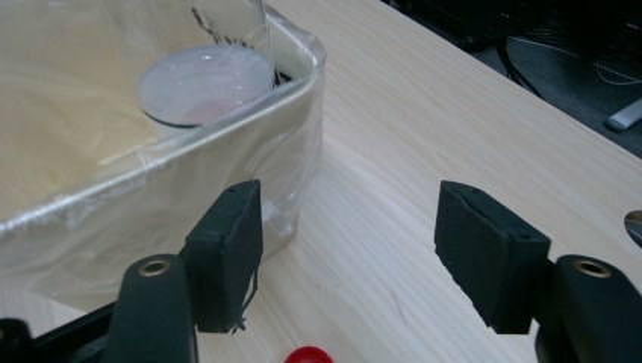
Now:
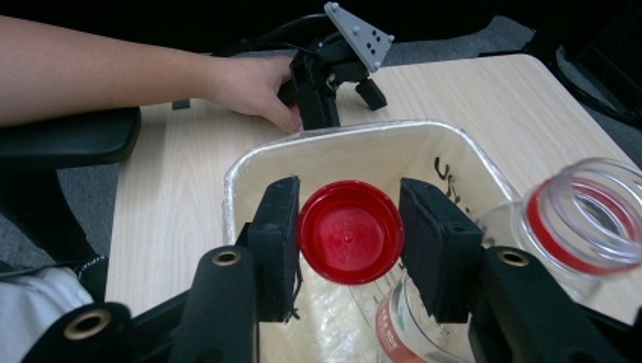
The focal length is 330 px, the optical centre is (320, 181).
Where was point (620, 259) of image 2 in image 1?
out of view
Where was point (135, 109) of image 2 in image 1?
out of view
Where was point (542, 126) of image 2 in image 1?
[351, 21]
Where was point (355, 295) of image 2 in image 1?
hidden
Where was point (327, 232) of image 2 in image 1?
moved
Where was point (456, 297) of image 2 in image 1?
on the gripper
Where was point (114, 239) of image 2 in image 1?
out of view
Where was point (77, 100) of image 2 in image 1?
out of view
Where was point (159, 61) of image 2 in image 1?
out of view
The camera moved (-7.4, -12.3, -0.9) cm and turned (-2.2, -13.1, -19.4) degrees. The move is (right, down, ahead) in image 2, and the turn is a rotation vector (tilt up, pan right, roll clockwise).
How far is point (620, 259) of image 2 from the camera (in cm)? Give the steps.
In image 1: out of view, so can't triangulate
Estimated depth ≈ 8.9 cm
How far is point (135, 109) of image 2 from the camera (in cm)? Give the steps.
In image 1: out of view, so can't triangulate
Estimated depth ≈ 33.6 cm
